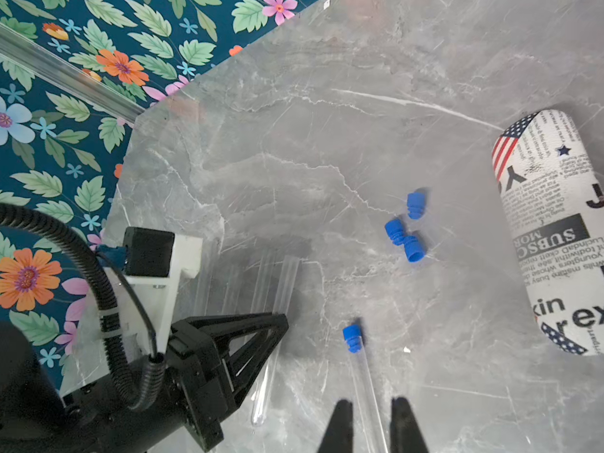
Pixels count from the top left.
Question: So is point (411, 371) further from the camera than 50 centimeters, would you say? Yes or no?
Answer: No.

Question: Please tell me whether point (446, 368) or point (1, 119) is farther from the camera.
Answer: Point (1, 119).

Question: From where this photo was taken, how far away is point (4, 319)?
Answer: 68.0 centimeters.

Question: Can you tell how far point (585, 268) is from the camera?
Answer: 16.0 centimeters.

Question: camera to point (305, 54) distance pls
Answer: 48.2 centimeters.

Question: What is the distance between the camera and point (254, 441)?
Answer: 33.4 centimeters.

